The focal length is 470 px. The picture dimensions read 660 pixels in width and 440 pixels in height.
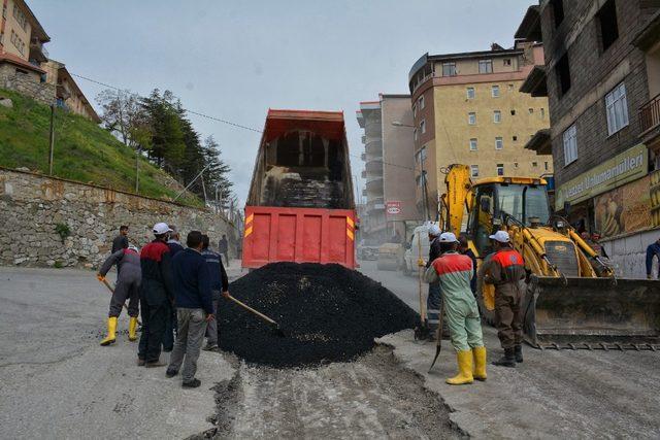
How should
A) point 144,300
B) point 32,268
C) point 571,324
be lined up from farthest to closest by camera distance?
point 32,268
point 571,324
point 144,300

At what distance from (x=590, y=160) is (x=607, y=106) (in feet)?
6.34

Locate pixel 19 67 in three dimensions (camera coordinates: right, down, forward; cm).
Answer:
(-2096, -1029, 3152)

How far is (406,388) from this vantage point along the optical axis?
186 inches

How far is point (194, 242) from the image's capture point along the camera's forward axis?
4785mm

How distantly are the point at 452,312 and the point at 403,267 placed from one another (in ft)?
57.6

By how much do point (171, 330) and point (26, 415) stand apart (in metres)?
2.04

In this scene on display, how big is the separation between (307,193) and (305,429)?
7.30m

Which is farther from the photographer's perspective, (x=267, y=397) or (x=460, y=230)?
(x=460, y=230)

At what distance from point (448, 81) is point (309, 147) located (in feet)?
122

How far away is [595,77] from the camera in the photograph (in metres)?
15.7

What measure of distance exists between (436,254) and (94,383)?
198 inches

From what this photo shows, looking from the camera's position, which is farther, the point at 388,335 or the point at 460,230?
the point at 460,230

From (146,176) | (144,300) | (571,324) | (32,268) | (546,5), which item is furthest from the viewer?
(146,176)

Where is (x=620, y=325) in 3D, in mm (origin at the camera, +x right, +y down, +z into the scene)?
(4033, 1461, 6496)

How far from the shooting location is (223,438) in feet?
11.6

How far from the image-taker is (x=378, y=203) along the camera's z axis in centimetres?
6309

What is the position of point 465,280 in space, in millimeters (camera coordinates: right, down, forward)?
(1472, 660, 5074)

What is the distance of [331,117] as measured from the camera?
10.5 metres

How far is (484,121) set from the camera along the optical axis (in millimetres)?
44656

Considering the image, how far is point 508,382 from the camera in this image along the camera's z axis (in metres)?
4.73

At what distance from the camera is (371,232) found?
212ft

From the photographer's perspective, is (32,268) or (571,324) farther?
(32,268)
